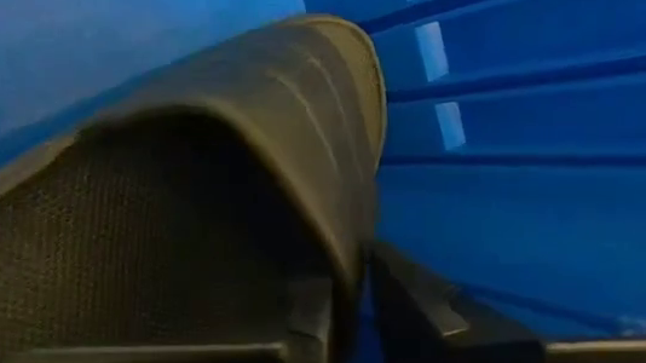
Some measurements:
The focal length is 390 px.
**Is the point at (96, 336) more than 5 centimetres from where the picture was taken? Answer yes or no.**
yes

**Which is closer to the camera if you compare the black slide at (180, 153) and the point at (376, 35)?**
the black slide at (180, 153)

